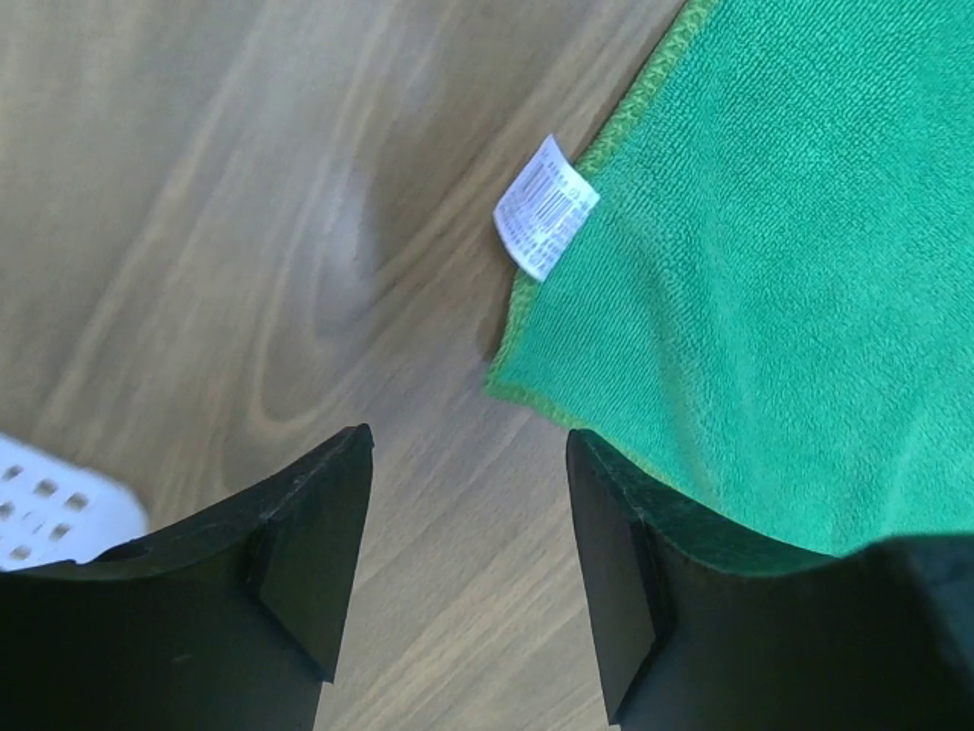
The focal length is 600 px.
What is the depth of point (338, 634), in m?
0.122
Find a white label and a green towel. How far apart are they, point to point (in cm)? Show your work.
White label: at (550, 198), depth ≈ 14.5 cm
Green towel: at (752, 319), depth ≈ 16.3 cm
Difference across the image ≈ 6.4 cm
Depth difference = 16.3 - 14.5 = 1.8 cm
Straight-line distance = sqrt(difference across the image^2 + depth difference^2) = sqrt(6.4^2 + 1.8^2) = 6.6 cm
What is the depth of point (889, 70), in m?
0.134
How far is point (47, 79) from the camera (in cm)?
13.7
